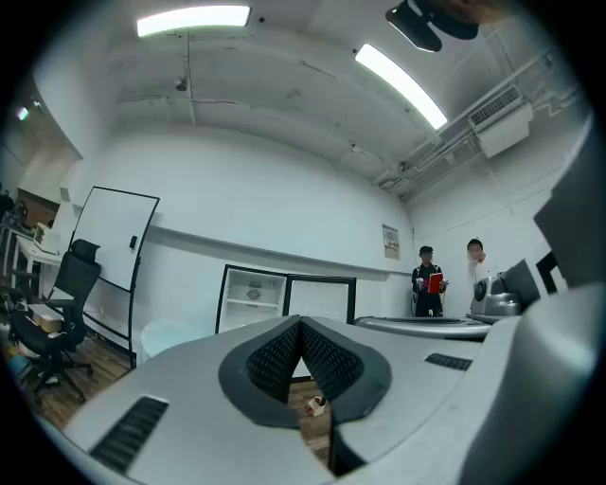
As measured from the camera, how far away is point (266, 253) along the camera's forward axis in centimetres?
148.7

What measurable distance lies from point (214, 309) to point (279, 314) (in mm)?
775

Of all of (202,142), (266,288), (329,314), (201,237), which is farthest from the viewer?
(202,142)

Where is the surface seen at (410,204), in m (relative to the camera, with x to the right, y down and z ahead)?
(2.263, -0.823, 2.571)

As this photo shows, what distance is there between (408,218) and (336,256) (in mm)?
2118

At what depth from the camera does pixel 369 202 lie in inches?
85.72

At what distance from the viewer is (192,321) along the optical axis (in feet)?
3.463

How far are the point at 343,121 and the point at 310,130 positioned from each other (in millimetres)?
484

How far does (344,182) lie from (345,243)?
1.002 metres

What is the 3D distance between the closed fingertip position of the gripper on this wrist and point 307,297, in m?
0.739

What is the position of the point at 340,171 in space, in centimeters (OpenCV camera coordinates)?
(58.6, -113.6, 211.2)

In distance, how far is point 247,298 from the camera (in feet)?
3.203

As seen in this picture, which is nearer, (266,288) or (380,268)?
(266,288)

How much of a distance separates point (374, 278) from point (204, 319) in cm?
214.6

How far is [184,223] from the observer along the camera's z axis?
45.08 inches

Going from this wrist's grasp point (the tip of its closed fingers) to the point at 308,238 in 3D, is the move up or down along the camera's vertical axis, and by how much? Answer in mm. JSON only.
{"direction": "up", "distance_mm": 105}

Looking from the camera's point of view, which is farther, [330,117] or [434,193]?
[434,193]

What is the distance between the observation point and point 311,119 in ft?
5.037

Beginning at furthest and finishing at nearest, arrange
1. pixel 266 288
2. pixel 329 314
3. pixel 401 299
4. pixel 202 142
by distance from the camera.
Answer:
pixel 401 299
pixel 202 142
pixel 266 288
pixel 329 314

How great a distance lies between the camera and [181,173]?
1.221m

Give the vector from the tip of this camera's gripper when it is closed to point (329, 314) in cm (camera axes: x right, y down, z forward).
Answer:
(13.0, 34.1, 61.6)

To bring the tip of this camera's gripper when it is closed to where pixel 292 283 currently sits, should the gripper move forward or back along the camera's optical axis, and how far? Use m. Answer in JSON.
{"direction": "forward", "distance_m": 0.746}

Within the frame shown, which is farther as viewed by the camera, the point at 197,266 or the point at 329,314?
the point at 197,266

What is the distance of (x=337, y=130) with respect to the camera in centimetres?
165.1

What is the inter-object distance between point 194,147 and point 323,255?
6.919 feet

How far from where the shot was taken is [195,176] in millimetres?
1279

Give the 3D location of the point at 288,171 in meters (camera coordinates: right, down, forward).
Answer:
(-0.199, -0.920, 1.734)
